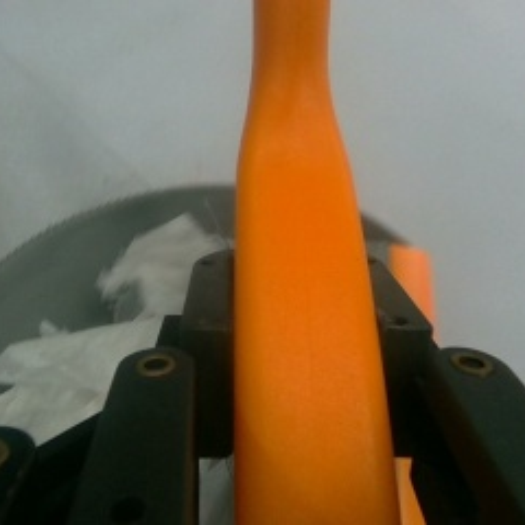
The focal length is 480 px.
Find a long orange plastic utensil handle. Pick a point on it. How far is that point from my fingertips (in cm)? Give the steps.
Where the fingertips would meet: at (279, 289), depth ≈ 11.2 cm
Long orange plastic utensil handle: at (311, 432), depth ≈ 6.7 cm
Forward = object depth - fingertip depth = 6.7 - 11.2 = -4.5 cm
Right of the fingertips ≈ 0.1 cm
Down from the fingertips ≈ 1.7 cm
Straight-line distance = √(forward² + right² + down²) = √((-4.5)² + 0.1² + 1.7²) = 4.8 cm
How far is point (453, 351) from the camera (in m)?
0.07
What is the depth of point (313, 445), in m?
0.07
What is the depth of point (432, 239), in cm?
19.3
